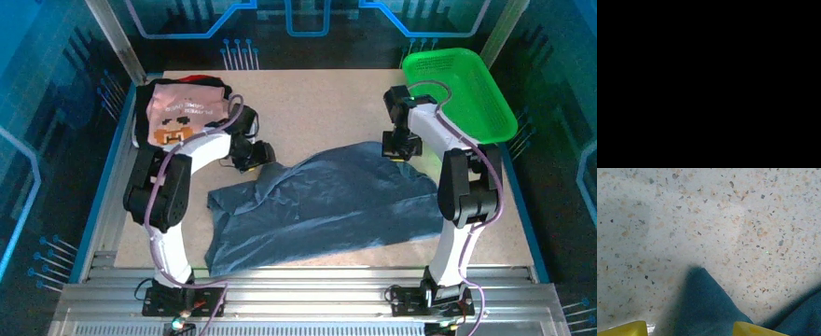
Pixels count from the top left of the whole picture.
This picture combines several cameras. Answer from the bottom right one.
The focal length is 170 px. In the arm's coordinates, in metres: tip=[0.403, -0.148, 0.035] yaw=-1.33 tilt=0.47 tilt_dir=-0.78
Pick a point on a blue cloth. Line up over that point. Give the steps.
Blue cloth: at (702, 325)
Spot straight below the gripper: (682, 320)
Offset right in the picture ≈ 0.011 m
Offset up in the picture ≈ -0.004 m
Picture right, in the arm's axes = (cos(yaw), sin(yaw)) = (cos(-1.33), sin(-1.33)) = (0.238, -0.971)
Picture up, in the arm's axes = (-sin(yaw), cos(yaw)) = (0.971, 0.238)
Move = offset right × picture right + offset up × picture up = 0.011 × (0.238, -0.971) + (-0.004) × (0.971, 0.238) = (-0.001, -0.012) m
Goal = tip + move = (0.403, -0.148) + (-0.001, -0.012) = (0.402, -0.160) m
Distance to move = √((-0.001)² + (-0.012)²) = 0.012 m
Lined up already (within 0.02 m)? 0.012 < 0.02, so yes
